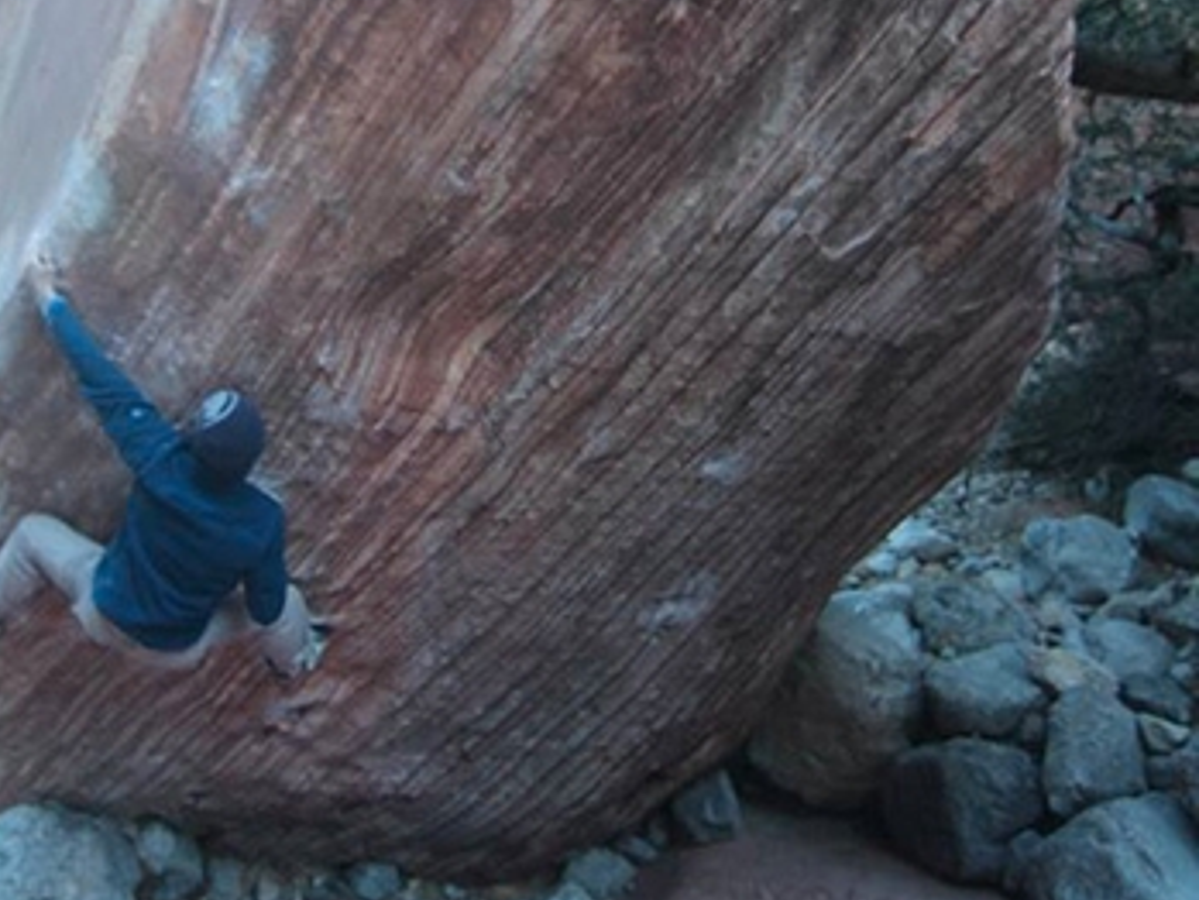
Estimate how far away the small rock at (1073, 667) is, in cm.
592.2
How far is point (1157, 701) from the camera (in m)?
5.91
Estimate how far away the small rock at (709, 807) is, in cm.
582.8
